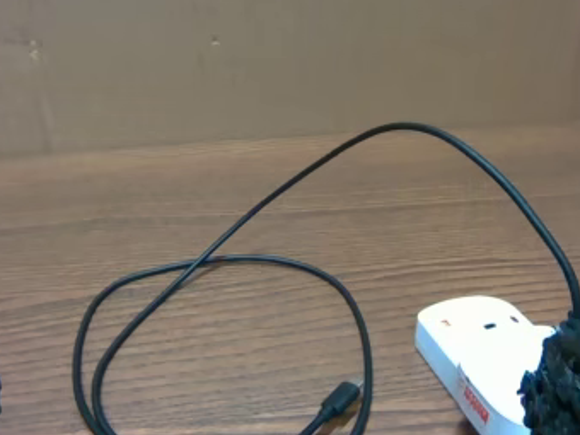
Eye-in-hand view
Could you estimate how far the white adapter is from the fingertips of the gripper?
(A) 0.26 metres (B) 0.48 metres
A

